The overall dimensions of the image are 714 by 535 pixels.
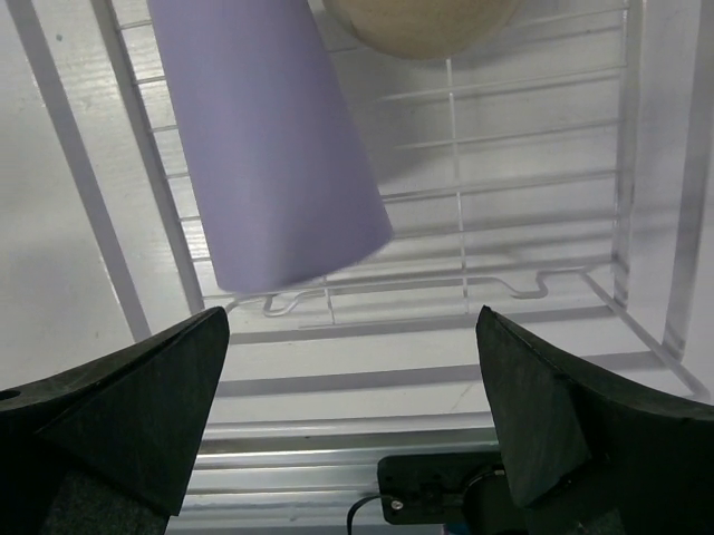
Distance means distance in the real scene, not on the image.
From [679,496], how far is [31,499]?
0.305 ft

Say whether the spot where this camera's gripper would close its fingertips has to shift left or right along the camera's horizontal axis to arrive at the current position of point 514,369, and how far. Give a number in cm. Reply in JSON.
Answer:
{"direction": "right", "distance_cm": 4.4}

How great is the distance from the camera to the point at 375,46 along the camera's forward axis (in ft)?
0.679

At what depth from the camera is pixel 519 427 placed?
0.357 ft

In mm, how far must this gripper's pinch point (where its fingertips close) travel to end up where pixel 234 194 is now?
68

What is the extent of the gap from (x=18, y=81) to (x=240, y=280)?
9.32 inches

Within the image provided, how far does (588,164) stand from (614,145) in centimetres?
1.8

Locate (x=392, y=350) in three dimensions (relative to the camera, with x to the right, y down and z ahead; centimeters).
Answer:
(2.0, 6.5, 33.5)

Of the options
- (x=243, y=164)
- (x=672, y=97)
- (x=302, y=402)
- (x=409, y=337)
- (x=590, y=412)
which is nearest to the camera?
(x=590, y=412)

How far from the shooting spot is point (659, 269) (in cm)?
29.7

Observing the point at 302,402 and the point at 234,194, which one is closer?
the point at 234,194

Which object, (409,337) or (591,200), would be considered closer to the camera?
(591,200)

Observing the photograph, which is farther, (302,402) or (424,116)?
(302,402)

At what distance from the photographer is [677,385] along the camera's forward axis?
187 millimetres

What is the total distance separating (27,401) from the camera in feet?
0.232

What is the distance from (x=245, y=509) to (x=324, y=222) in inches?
13.83

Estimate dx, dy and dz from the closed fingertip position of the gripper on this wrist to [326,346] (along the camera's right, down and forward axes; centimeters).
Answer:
(-2.5, 4.4, 18.8)

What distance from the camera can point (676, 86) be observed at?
0.837 feet

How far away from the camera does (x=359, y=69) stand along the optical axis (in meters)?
0.265

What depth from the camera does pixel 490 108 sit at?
0.267 metres

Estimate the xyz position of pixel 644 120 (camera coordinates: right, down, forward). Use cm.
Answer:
(16.9, -8.8, 26.3)

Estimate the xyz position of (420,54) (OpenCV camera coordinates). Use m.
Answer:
(0.026, -0.100, 0.207)

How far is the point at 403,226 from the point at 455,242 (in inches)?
1.47

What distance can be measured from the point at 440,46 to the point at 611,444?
18.3cm

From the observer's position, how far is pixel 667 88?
25.6cm

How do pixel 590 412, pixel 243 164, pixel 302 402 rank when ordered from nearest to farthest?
pixel 590 412 → pixel 243 164 → pixel 302 402

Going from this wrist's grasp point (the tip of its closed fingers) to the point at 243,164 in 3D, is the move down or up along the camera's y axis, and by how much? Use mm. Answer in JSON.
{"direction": "up", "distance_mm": 57}
